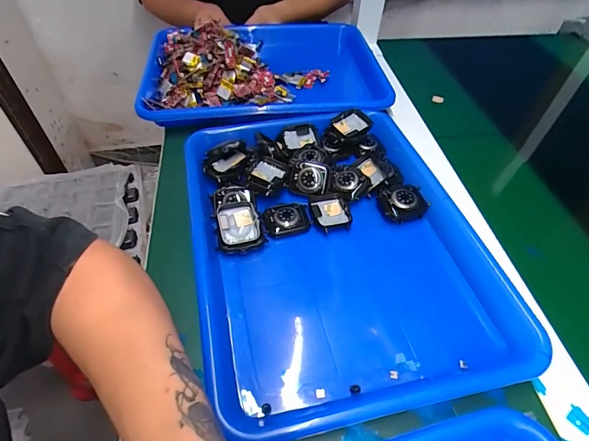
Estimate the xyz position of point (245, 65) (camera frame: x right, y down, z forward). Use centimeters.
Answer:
(-6.5, -20.4, 48.4)

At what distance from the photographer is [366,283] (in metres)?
0.33

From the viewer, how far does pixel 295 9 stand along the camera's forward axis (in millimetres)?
802

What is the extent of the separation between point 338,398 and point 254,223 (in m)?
0.17

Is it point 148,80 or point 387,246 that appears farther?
point 148,80

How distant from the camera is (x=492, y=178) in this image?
0.90 m

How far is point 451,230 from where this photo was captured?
1.183 feet

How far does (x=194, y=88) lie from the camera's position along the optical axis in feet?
1.58

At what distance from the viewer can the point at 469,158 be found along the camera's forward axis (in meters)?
0.89

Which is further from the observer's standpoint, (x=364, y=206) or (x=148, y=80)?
(x=148, y=80)

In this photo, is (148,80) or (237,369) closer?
(237,369)

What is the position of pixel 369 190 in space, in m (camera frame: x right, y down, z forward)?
(0.078, -0.031, 0.387)

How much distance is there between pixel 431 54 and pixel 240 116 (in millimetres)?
466

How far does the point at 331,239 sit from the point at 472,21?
1186 millimetres

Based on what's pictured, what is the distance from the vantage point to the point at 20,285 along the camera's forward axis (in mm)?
243

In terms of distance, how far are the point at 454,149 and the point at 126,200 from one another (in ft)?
2.49

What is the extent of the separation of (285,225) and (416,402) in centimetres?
18.6

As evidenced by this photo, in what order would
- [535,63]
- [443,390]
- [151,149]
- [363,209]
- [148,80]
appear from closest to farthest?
[443,390], [363,209], [148,80], [535,63], [151,149]

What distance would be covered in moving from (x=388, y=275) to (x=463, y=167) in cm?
67.4

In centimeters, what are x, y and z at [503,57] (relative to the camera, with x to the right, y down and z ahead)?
(40.2, -31.4, 72.9)

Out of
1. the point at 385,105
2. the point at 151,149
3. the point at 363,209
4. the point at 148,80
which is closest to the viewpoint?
the point at 363,209

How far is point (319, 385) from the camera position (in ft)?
0.88

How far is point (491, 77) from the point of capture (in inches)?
29.86
